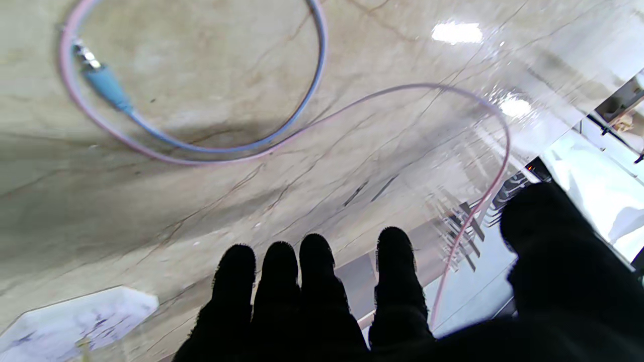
From the lens, the spot at pixel (430, 121) is about 10.0 inches away.
From the lens, the spot at pixel (587, 145) is about 147.5 inches away.
From the lens, the spot at pixel (100, 96) is about 3.8 inches away.
